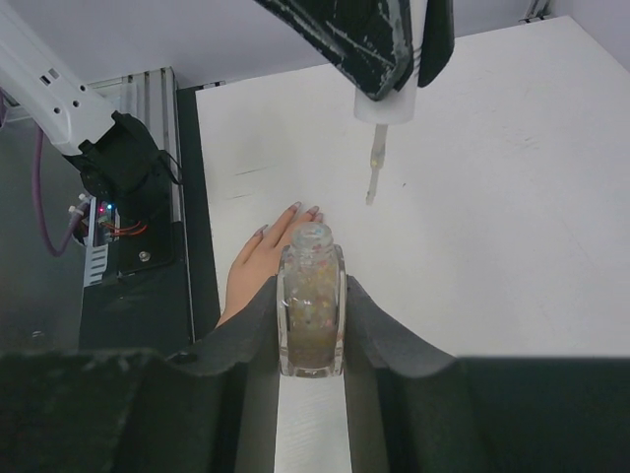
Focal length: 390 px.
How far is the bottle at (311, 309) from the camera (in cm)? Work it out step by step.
True span ≈ 4.8 cm
Opposite edges: (311, 223), (311, 376)
Apparent span = 376 − 223 = 153 px
Depth = focal length × true span / apparent span = 390 × 4.8 / 153 = 12.2 cm
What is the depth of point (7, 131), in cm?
62.8
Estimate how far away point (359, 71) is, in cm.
8.9
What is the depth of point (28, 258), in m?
0.499
